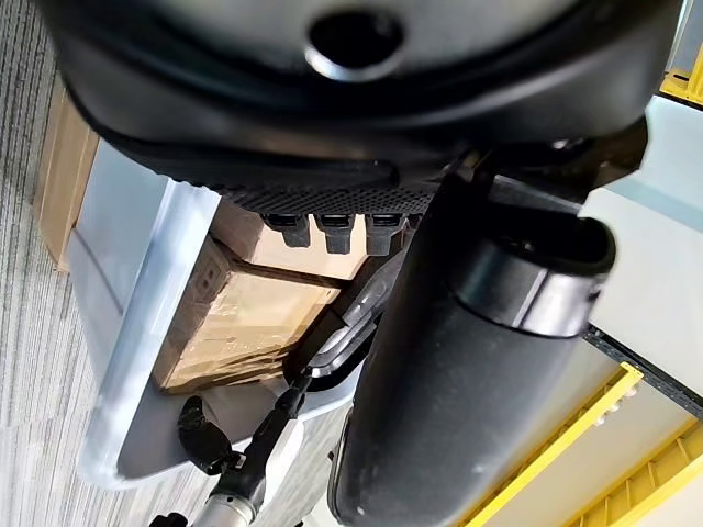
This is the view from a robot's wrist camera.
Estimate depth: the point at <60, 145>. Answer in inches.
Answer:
~17.4 inches.
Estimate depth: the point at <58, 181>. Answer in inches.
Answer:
~17.5 inches.
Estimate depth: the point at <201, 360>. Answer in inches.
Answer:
~14.3 inches.
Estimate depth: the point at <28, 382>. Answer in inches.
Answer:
~24.5 inches.
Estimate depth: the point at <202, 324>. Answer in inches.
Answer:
~13.1 inches.
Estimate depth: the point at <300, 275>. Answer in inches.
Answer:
~15.1 inches.
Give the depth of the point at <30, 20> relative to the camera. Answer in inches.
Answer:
~14.2 inches.
